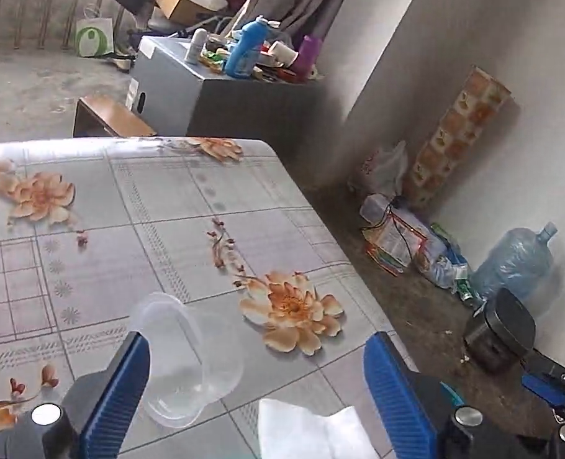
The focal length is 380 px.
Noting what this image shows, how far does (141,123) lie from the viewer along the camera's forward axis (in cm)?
108.1

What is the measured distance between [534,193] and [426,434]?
1.78m

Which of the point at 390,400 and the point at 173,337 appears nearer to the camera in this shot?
the point at 390,400

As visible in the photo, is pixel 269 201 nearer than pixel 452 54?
Yes

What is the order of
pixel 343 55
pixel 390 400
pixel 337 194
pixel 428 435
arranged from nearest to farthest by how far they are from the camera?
1. pixel 428 435
2. pixel 390 400
3. pixel 343 55
4. pixel 337 194

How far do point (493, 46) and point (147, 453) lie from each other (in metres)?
1.93

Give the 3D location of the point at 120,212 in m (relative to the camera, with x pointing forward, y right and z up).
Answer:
(0.360, -0.162, 0.018)

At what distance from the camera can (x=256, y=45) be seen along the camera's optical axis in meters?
1.00

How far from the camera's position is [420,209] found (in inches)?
70.41

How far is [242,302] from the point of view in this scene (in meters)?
0.35

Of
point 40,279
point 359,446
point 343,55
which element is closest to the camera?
point 359,446

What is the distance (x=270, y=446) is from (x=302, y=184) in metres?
1.43

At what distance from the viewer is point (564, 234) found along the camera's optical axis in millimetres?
1372

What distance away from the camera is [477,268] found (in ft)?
5.58

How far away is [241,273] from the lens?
1.224ft

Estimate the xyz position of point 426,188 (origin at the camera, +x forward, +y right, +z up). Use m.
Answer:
(1.693, 0.676, 0.194)

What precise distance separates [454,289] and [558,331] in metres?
0.64

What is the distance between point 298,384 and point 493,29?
6.052ft

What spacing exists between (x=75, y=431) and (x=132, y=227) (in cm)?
30.9

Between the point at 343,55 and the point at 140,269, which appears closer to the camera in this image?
the point at 140,269

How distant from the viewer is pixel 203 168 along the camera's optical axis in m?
0.47

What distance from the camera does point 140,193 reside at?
1.284ft

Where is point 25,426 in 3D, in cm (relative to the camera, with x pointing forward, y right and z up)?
(5.8, -5.3, -4.1)
